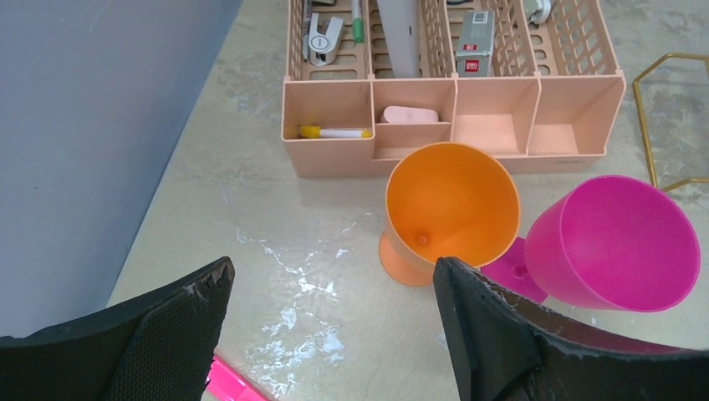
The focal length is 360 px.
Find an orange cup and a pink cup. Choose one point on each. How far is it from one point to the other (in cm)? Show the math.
Orange cup: at (451, 190), depth: about 27.6 cm
Pink cup: at (614, 258), depth: about 26.0 cm
Difference in the image plane: about 12.6 cm
Depth difference = 27.6 - 26.0 = 1.6 cm
Total distance = sqrt(difference in the image plane^2 + depth difference^2) = sqrt(12.6^2 + 1.6^2) = 12.7 cm
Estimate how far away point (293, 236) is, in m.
0.384
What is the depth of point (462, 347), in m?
0.118
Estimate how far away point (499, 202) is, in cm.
24.1
